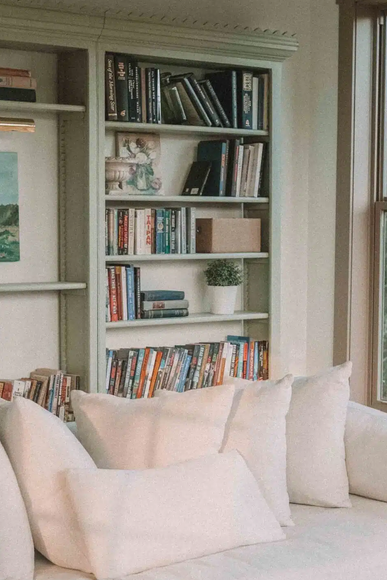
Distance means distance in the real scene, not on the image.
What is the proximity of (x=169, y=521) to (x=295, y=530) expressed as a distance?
523 millimetres

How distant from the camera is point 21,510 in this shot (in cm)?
319

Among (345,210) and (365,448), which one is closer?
(365,448)

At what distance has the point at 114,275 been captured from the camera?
506cm

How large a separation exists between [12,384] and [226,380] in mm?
1095

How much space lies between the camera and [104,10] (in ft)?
15.7

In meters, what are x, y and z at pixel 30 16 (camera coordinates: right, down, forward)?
(-0.64, -1.06, 4.60)

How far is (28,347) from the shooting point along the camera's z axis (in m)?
5.04

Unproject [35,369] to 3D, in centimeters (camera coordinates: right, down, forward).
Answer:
(-68, 35, 505)

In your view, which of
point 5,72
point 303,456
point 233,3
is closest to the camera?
point 303,456

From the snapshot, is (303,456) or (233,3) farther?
(233,3)

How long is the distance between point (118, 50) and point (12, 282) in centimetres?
107

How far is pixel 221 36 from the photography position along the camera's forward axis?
17.0ft

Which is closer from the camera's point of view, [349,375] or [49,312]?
[349,375]

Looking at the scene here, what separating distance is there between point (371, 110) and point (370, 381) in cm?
132

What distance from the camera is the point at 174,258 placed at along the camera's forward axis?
17.2 ft

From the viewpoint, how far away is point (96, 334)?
4.91 m

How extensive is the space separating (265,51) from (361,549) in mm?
2685

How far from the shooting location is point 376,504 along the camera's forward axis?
3947 mm

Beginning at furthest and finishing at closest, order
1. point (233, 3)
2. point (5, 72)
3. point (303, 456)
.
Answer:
point (233, 3) → point (5, 72) → point (303, 456)

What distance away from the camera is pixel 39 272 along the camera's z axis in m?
5.07

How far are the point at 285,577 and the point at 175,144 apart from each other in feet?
8.78

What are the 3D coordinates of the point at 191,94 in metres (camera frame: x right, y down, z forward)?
(-0.01, -0.88, 5.26)
